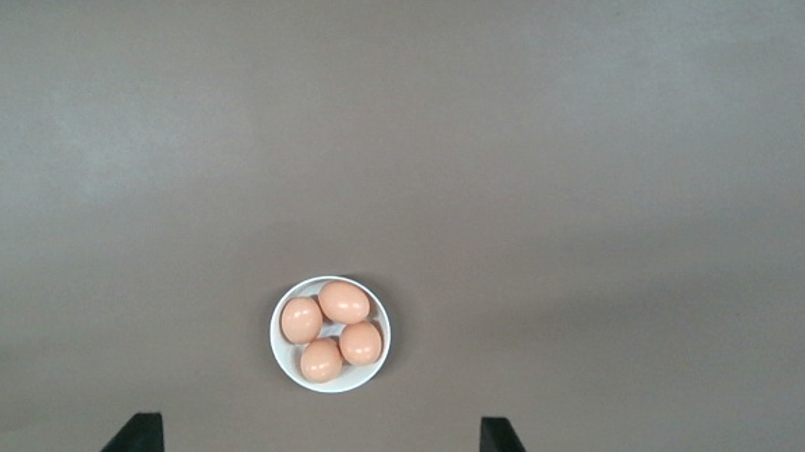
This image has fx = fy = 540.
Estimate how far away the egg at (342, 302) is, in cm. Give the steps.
Actual size: about 4.8 cm
Opposite edges: (320, 302), (369, 302)
Apparent size = 369 - 320 = 49 px
Distance = focal length * actual size / apparent size = 540 * 4.8 / 49 = 52.9 cm
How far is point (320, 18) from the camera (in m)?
0.536
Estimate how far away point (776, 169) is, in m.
0.544
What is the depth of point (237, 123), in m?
0.552
